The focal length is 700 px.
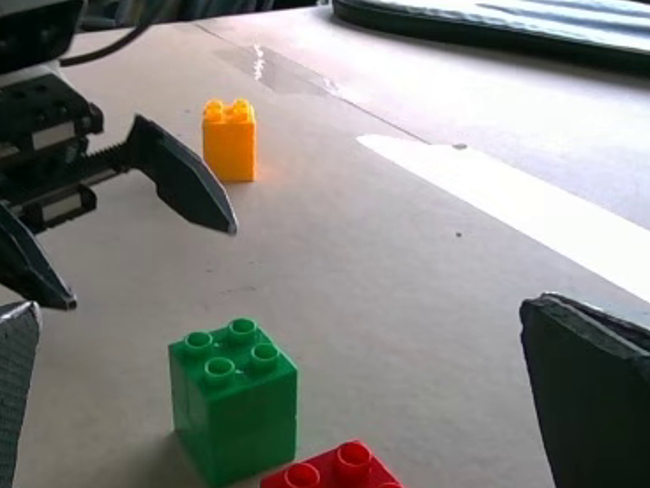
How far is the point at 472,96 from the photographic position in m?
0.576

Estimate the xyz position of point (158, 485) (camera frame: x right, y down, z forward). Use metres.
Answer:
(-0.053, 0.077, 0.216)

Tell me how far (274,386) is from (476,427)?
7.5 cm

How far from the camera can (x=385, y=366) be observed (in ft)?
0.890

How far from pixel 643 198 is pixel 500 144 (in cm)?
9.9

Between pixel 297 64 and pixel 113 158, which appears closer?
pixel 113 158

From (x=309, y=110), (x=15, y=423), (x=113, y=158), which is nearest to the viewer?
(x=15, y=423)

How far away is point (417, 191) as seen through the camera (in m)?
0.408

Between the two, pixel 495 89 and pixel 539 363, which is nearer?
pixel 539 363

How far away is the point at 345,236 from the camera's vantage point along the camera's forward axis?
1.182ft

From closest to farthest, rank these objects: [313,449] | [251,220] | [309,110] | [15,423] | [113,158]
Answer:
[15,423] → [313,449] → [113,158] → [251,220] → [309,110]

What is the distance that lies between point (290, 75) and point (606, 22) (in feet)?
1.137

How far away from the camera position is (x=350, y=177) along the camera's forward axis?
425 millimetres

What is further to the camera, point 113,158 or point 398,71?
point 398,71

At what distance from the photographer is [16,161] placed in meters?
0.262

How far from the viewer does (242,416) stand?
21.1 cm

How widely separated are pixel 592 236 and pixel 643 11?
51.5 cm

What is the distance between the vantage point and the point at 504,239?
1.183 feet

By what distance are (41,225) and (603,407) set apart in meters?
0.248

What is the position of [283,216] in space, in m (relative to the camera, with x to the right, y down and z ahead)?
(-0.023, -0.015, 0.377)

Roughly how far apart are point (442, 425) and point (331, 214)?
0.161 m

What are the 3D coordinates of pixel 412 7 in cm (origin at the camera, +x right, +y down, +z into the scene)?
(9.3, -25.6, 77.7)

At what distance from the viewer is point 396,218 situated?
0.378 metres
